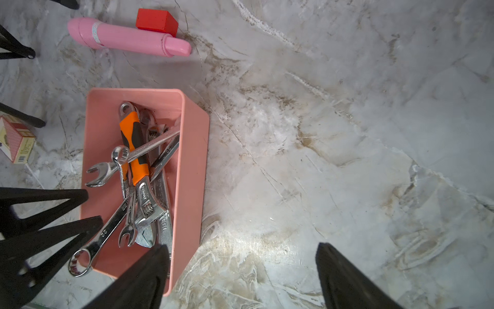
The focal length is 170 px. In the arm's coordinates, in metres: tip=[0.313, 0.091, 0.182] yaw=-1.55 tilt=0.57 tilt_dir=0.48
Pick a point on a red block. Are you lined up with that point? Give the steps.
Red block: pixel (157, 20)
Spot straight below the gripper: (275, 194)
Gap right in the picture ≈ -0.181 m
Gap up in the picture ≈ 0.252 m
Picture right, in the arm's axes = (cos(yaw), sin(yaw)) = (cos(-1.55), sin(-1.55)) = (0.021, -1.000)
Picture up, in the arm's axes = (-sin(yaw), cos(yaw)) = (1.000, 0.021)
Move = gap right · picture right + gap up · picture up = -0.181 · (0.021, -1.000) + 0.252 · (1.000, 0.021) = (0.248, 0.186) m
Goal = tip + move = (0.313, 0.091) + (0.248, 0.186) = (0.561, 0.277) m
Length of the move = √(0.248² + 0.186²) = 0.310 m
Lined up (within 0.02 m)? 0.310 ≥ 0.02, so no
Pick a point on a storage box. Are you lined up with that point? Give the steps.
Storage box: pixel (191, 160)
Spot straight below the gripper: (275, 194)
Gap right in the picture ≈ -0.106 m
Gap up in the picture ≈ 0.047 m
Picture right, in the arm's axes = (cos(yaw), sin(yaw)) = (cos(-1.55), sin(-1.55)) = (0.021, -1.000)
Picture up, in the arm's axes = (-sin(yaw), cos(yaw)) = (1.000, 0.021)
Move = gap right · picture right + gap up · picture up = -0.106 · (0.021, -1.000) + 0.047 · (1.000, 0.021) = (0.045, 0.107) m
Goal = tip + move = (0.313, 0.091) + (0.045, 0.107) = (0.358, 0.198) m
Length of the move = √(0.045² + 0.107²) = 0.116 m
Lined up (within 0.02 m)? 0.116 ≥ 0.02, so no
